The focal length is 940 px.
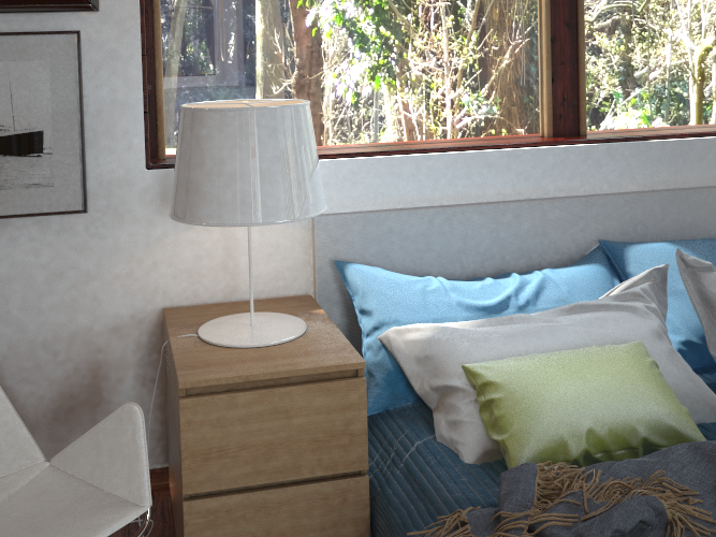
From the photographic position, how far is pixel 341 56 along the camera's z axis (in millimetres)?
2842

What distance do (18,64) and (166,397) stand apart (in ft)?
3.30

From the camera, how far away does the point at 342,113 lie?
288 centimetres

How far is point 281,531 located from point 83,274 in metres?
0.90

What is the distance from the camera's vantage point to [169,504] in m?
2.73

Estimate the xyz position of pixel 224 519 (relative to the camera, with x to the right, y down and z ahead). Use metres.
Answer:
(-0.30, 0.55, 2.23)

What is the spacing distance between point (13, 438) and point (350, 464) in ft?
2.54

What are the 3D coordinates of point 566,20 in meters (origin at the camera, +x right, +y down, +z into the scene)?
(0.69, -0.80, 3.00)

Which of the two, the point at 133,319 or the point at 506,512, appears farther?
the point at 133,319

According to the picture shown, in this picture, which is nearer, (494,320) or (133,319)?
(494,320)

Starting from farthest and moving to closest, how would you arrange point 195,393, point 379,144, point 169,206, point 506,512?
point 379,144
point 169,206
point 195,393
point 506,512

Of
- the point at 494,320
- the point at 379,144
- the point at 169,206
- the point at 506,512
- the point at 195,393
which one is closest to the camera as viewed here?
the point at 506,512

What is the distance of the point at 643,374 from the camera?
7.44ft

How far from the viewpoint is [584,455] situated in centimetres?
215

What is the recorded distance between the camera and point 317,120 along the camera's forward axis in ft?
9.41

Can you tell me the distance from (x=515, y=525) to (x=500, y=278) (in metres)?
1.04

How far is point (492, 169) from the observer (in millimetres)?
2902

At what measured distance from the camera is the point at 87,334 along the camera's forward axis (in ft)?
8.85

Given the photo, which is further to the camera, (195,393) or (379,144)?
(379,144)

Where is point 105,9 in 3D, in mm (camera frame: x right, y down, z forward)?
(-700, -709, 2500)

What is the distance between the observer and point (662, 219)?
305cm

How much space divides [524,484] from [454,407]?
1.29 ft

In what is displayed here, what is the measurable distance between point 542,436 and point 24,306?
1.43 meters
